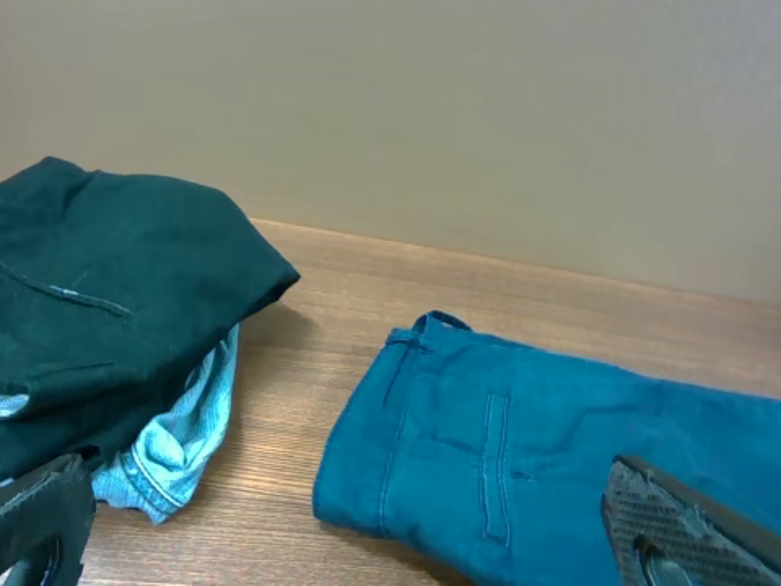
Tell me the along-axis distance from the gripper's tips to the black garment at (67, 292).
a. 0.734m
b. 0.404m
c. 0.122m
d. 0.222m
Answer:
d
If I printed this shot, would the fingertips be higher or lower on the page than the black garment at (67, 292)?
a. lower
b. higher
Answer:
a
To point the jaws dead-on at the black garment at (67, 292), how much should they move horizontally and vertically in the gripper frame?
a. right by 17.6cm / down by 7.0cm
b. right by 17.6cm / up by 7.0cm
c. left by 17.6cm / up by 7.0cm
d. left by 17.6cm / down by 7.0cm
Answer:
d
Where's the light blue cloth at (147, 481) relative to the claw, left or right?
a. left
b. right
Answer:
a
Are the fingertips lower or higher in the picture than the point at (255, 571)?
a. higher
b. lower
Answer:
a
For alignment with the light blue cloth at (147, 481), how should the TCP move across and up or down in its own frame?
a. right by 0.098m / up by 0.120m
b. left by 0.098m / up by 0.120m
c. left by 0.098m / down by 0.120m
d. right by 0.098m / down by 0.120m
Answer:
c
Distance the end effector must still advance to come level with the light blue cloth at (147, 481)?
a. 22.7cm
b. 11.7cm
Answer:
b
